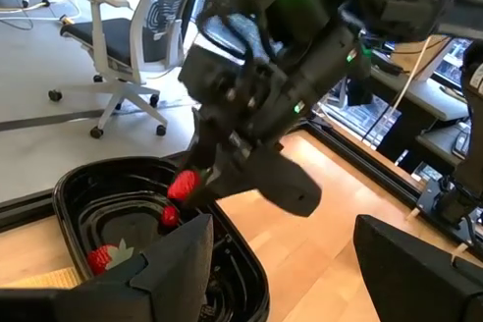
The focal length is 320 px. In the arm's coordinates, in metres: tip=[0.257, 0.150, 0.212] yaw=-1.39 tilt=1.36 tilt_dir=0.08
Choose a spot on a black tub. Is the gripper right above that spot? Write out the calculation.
Black tub: pixel (111, 200)
Where the gripper would land: below the picture
Gap right in the picture ≈ -0.090 m
Gap up in the picture ≈ 0.197 m
Picture right, in the arm's axes = (cos(yaw), sin(yaw)) = (cos(-1.39), sin(-1.39)) = (0.180, -0.984)
Picture up, in the arm's axes = (-sin(yaw), cos(yaw)) = (0.984, 0.180)
Move = gap right × picture right + gap up × picture up = -0.090 × (0.180, -0.984) + 0.197 × (0.984, 0.180) = (0.178, 0.124) m
Target = tip + move = (0.257, 0.150) + (0.178, 0.124) = (0.435, 0.274) m
Length of the move = √(0.178² + 0.124²) = 0.217 m
Lined up (within 0.02 m)? 0.217 ≥ 0.02, so no
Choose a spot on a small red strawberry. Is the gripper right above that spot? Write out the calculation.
Small red strawberry: pixel (187, 180)
Where the gripper would land: below the picture
Gap right in the picture ≈ -0.022 m
Gap up in the picture ≈ 0.175 m
Picture right, in the arm's axes = (cos(yaw), sin(yaw)) = (cos(-1.39), sin(-1.39)) = (0.180, -0.984)
Picture up, in the arm's axes = (-sin(yaw), cos(yaw)) = (0.984, 0.180)
Move = gap right × picture right + gap up × picture up = -0.022 × (0.180, -0.984) + 0.175 × (0.984, 0.180) = (0.168, 0.053) m
Target = tip + move = (0.257, 0.150) + (0.168, 0.053) = (0.425, 0.203) m
Length of the move = √(0.168² + 0.053²) = 0.176 m
Lined up (within 0.02 m)? 0.176 ≥ 0.02, so no
